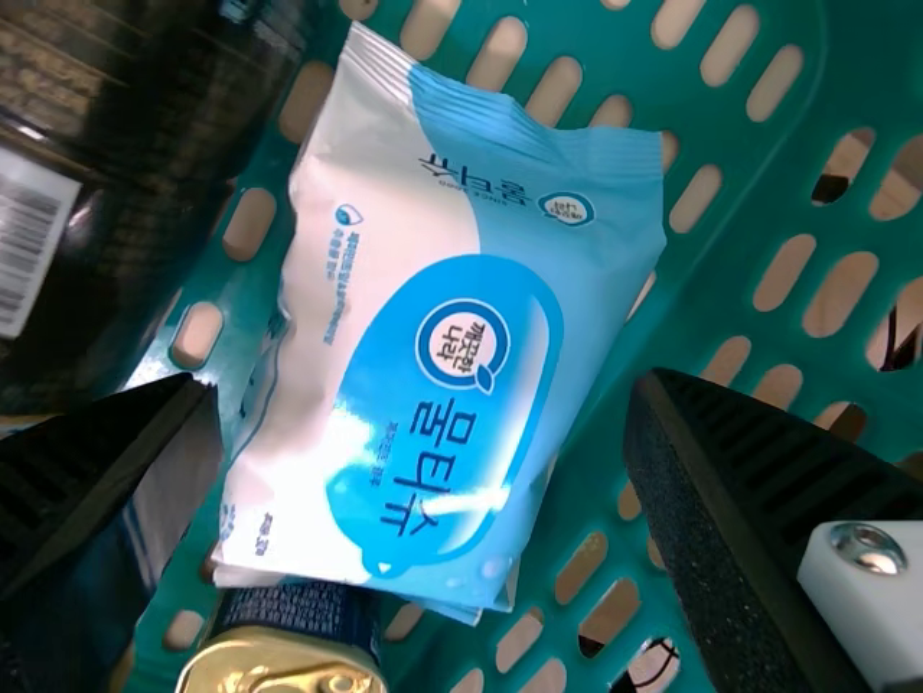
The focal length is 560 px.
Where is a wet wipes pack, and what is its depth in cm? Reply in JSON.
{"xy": [476, 249], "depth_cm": 11.6}
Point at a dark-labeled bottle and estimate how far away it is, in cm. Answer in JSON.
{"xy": [136, 101], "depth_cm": 9.0}
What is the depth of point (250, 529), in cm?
13.5
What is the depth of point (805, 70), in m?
0.160
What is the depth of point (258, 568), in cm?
13.9
